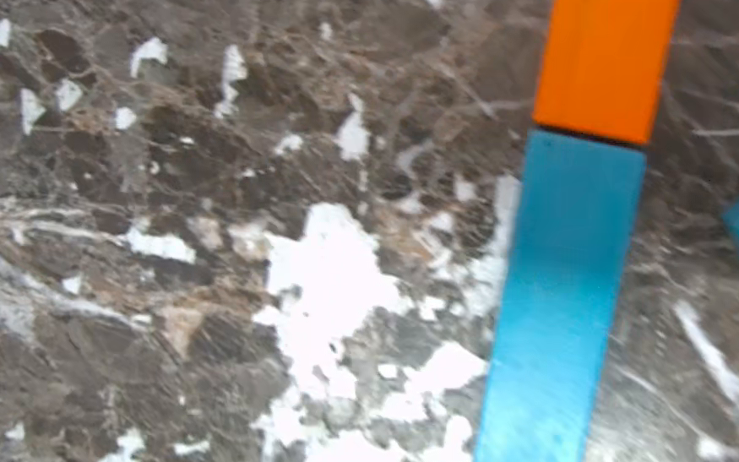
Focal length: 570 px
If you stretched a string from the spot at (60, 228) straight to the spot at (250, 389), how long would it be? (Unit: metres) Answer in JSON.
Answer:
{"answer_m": 0.072}
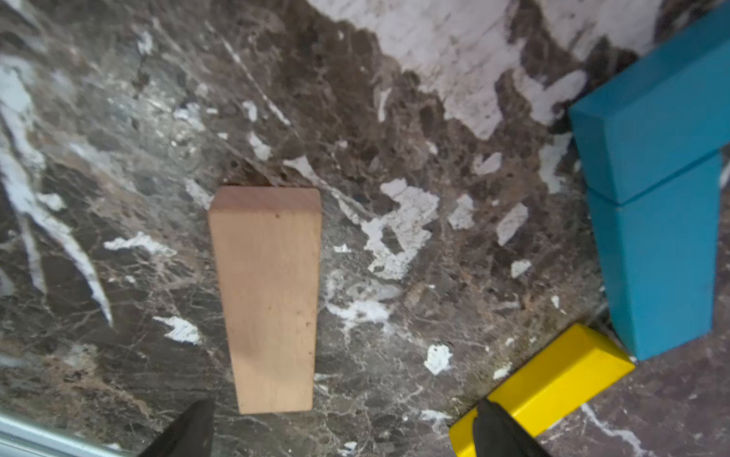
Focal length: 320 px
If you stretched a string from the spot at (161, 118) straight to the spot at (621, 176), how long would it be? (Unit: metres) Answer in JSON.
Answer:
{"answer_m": 0.127}
